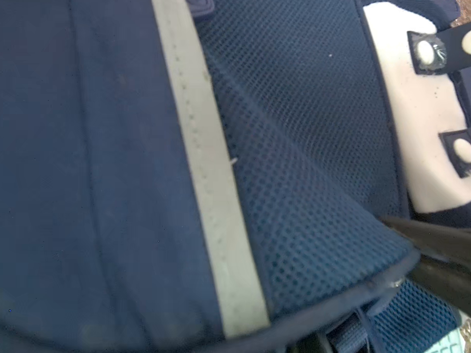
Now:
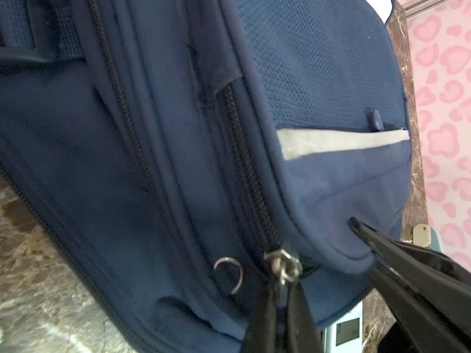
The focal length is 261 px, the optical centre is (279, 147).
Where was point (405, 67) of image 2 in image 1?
out of view
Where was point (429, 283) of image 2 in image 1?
moved
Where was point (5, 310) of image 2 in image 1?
out of view
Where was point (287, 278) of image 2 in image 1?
moved
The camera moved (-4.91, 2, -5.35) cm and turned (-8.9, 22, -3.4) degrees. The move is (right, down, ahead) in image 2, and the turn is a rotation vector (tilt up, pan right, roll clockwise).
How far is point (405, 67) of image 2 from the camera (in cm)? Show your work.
In image 1: out of view, so can't triangulate
Depth: about 69.0 cm
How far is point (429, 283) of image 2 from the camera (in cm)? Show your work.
In image 1: it moved, so can't triangulate
Depth: about 10.9 cm
